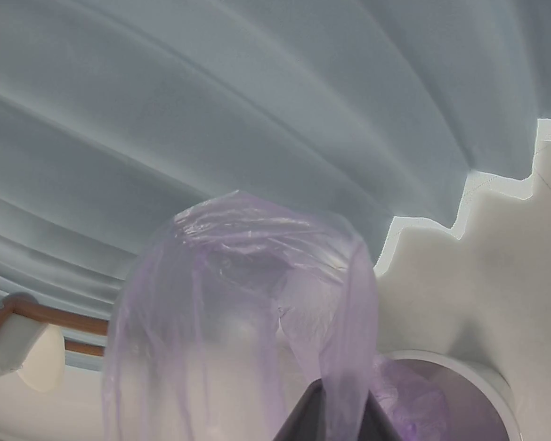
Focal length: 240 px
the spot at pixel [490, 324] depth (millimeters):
278
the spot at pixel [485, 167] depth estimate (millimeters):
346
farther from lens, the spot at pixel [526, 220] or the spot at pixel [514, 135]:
spot at pixel [526, 220]
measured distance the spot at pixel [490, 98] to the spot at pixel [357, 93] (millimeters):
185
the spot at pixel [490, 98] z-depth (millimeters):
224
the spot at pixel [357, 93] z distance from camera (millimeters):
241
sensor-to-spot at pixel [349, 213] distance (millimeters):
455
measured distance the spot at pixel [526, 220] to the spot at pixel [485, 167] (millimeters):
126
